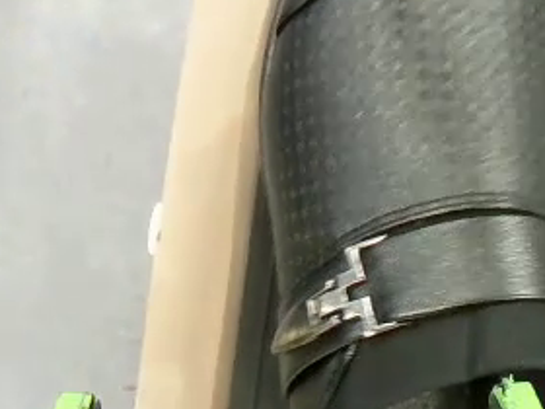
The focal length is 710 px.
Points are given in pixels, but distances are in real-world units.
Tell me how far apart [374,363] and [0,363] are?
112.9cm

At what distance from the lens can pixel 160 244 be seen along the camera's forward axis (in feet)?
1.055

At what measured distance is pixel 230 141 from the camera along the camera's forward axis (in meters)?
0.323

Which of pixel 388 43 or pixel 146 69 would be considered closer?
pixel 388 43

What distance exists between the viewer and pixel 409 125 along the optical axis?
172 mm

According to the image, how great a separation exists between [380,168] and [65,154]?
1.074 meters

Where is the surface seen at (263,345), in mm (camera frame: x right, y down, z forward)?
(-3, 50, 246)

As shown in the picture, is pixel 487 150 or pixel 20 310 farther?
pixel 20 310

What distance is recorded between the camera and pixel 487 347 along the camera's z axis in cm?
14.9

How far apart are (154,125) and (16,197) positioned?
0.892 ft

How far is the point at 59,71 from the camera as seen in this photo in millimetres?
1181

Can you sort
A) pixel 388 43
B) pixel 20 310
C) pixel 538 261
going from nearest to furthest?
pixel 538 261 → pixel 388 43 → pixel 20 310

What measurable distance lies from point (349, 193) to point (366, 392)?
49mm

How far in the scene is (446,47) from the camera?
17.6 centimetres

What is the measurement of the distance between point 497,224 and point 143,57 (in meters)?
1.100

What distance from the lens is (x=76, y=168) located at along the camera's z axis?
117.3cm

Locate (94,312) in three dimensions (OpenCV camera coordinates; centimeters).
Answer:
(-30.3, 18.3, 116.1)

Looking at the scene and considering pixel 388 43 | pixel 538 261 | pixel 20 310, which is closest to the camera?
pixel 538 261

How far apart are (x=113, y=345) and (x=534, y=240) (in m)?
1.079

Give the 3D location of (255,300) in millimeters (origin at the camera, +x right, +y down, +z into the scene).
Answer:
(-6, 34, 244)

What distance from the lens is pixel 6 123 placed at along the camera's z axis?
3.839 feet

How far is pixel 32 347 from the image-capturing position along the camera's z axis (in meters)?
1.150

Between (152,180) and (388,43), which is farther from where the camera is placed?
(152,180)
